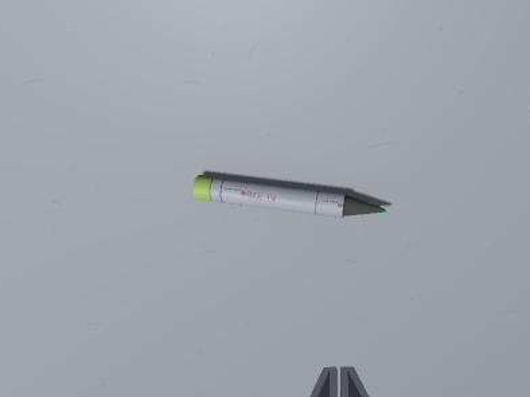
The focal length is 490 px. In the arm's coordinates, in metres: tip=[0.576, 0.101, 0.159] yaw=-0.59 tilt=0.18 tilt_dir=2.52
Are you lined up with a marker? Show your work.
Marker: pixel (280, 197)
Where the gripper would land: (394, 95)
Offset right in the picture ≈ -0.066 m
Offset up in the picture ≈ -0.061 m
Picture right, in the arm's axes = (cos(yaw), sin(yaw)) = (cos(-0.59), sin(-0.59)) = (0.831, -0.556)
Picture up, in the arm's axes = (-sin(yaw), cos(yaw)) = (0.556, 0.831)
Move = offset right * picture right + offset up * picture up = -0.066 * (0.831, -0.556) + (-0.061) * (0.556, 0.831) = (-0.089, -0.014) m
Goal = tip + move = (0.576, 0.101) + (-0.089, -0.014) = (0.487, 0.087) m
Distance to move = sqrt((-0.089)^2 + (-0.014)^2) = 0.090 m
Lined up (within 0.02 m)? 0.090 >= 0.02, so no
